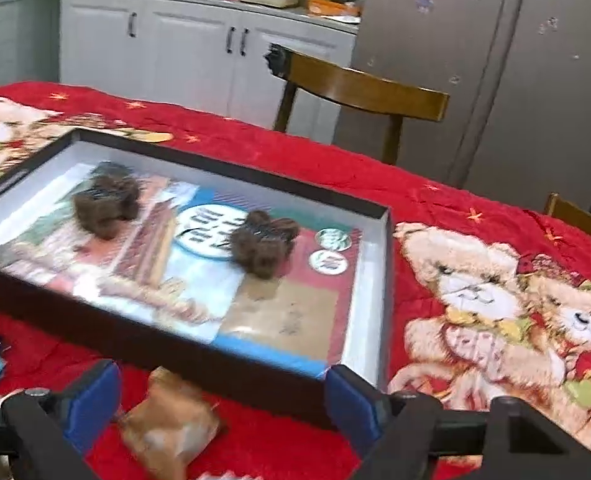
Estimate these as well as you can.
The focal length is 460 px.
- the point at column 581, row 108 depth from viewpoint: 120 cm
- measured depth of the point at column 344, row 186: 52 cm
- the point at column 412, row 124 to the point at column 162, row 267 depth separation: 105 cm
